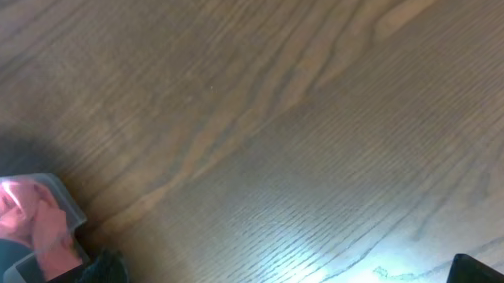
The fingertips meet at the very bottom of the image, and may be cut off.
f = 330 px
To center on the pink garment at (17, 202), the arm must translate left.
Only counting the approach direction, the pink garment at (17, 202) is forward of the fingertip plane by 0.170 m.
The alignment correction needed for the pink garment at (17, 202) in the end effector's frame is 0.240 m left and 0.082 m down.
